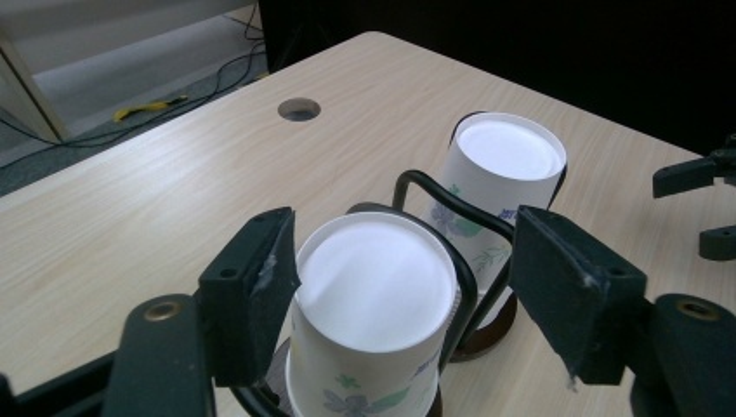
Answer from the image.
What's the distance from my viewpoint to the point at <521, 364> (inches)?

9.9 in

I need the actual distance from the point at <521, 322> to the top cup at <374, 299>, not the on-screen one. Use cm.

19.6 cm

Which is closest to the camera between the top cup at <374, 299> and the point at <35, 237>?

the top cup at <374, 299>

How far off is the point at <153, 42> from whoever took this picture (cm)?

159.5 cm

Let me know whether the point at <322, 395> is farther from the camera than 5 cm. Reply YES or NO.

YES

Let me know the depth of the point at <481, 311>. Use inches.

8.2 in

